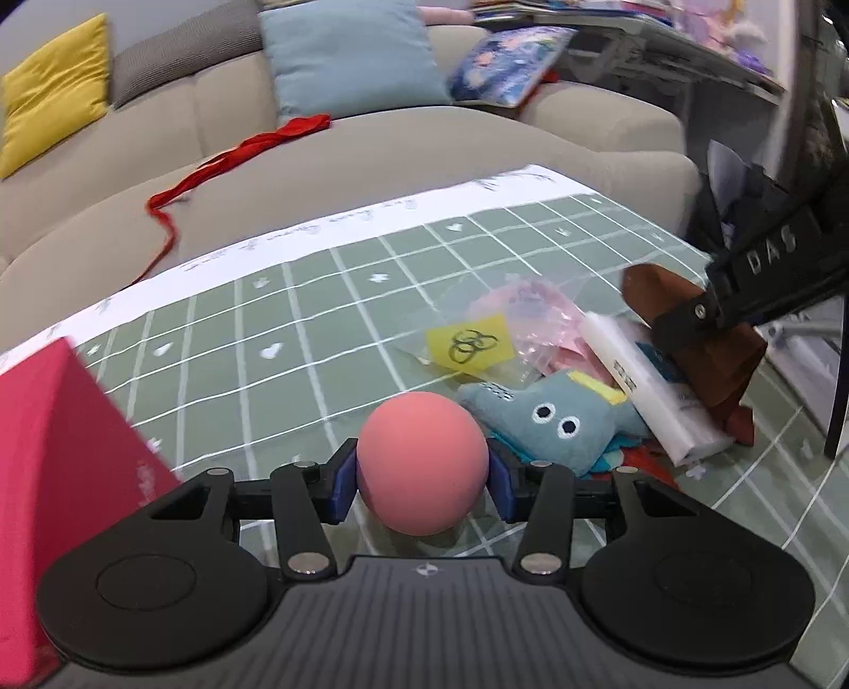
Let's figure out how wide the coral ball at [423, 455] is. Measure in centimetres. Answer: Probably around 4.0cm.
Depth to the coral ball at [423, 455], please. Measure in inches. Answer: About 4.5in from the camera.
